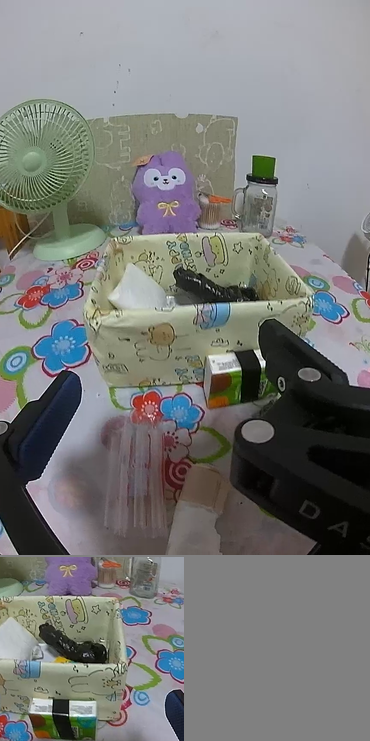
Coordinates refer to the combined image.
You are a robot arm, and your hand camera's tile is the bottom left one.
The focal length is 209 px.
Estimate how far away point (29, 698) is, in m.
0.222
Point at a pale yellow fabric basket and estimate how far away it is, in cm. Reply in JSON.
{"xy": [49, 675], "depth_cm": 19.7}
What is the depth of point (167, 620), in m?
0.443
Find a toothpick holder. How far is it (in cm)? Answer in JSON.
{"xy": [107, 571], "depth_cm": 56.7}
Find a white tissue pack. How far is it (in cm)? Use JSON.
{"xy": [12, 643], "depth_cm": 28.7}
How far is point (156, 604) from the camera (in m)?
0.506
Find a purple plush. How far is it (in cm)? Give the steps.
Pixel: (70, 560)
Endpoints: (45, 560), (91, 559)
Apparent span = √((91 − 45)² + (560 − 559)²) = 46 px
True span ≈ 12.6 cm
Distance = focal length × true span ÷ apparent span = 209 × 12.6 ÷ 46 = 57.2 cm
